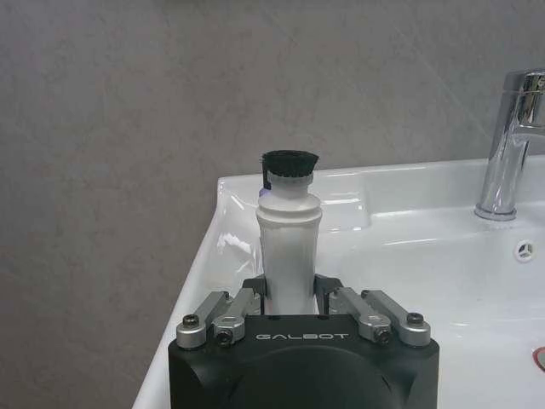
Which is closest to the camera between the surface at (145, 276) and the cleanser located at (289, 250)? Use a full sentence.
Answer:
Between the cleanser located at (289, 250) and the surface at (145, 276), the nearer to the camera turns out to be the cleanser located at (289, 250).
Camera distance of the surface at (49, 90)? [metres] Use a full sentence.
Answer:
The photo places the surface at (49, 90) at a depth of 0.468 m.
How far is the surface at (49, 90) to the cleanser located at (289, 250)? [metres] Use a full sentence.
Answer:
distance from the surface at (49, 90) to the cleanser located at (289, 250) is roughly 0.463 m
